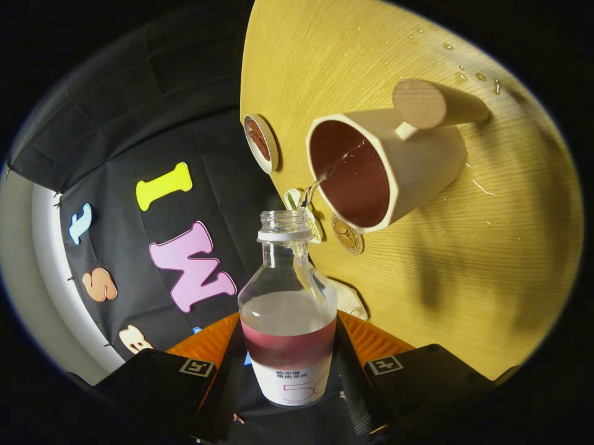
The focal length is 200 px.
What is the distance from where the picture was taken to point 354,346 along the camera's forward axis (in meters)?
0.089

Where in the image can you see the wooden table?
(479, 247)

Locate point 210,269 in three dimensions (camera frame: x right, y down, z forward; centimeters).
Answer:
(-34.6, 21.3, 74.2)

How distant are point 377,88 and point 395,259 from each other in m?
0.288

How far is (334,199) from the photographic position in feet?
0.528

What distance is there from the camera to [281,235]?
0.350 ft

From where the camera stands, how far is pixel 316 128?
0.399 ft

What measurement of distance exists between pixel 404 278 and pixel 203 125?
110.5 centimetres

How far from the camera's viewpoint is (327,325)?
9.9 cm

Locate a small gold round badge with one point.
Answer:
(348, 235)

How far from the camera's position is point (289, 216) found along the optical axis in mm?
111

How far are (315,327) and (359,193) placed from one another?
0.392 feet

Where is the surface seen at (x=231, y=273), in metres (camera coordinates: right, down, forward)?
(-0.260, 0.232, 0.754)

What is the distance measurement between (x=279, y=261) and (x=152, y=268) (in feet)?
2.848

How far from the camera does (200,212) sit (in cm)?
77.8

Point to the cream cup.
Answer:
(386, 164)

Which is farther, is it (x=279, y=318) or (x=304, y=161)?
(x=304, y=161)

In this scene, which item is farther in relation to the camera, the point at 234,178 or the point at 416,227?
the point at 234,178

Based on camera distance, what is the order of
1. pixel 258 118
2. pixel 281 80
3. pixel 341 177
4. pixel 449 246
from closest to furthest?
pixel 341 177
pixel 449 246
pixel 281 80
pixel 258 118

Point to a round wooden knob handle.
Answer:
(419, 104)

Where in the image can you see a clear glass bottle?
[288, 309]

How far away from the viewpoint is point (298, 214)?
112 millimetres
